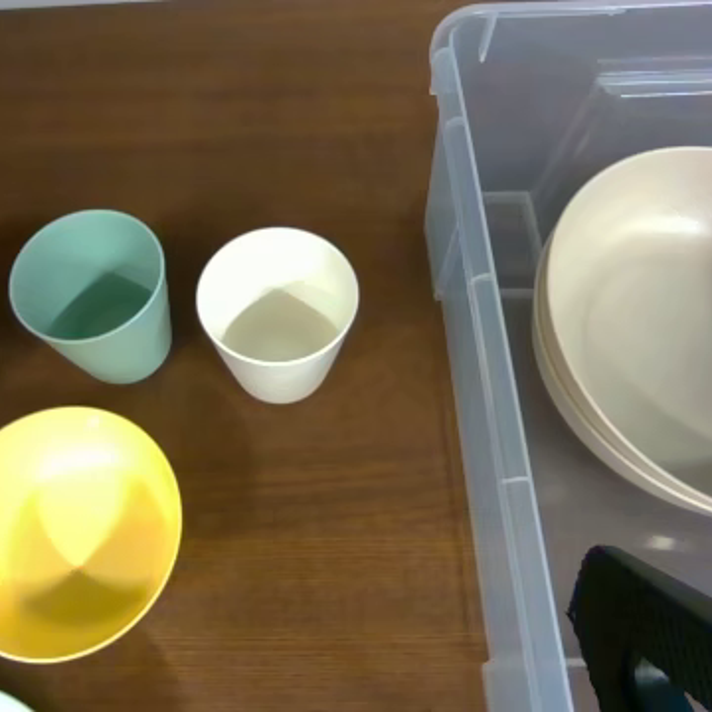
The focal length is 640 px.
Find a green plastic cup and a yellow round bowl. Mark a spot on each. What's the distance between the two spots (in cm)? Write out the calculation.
Green plastic cup: pixel (89, 269), depth: about 36.5 cm
Yellow round bowl: pixel (60, 515), depth: about 35.0 cm
Difference across the image: about 13.7 cm
Depth difference = 36.5 - 35.0 = 1.5 cm
Total distance = sqrt(difference across the image^2 + depth difference^2) = sqrt(13.7^2 + 1.5^2) = 13.8 cm
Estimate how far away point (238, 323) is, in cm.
37.4
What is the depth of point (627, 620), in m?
0.08
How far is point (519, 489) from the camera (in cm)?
21.4
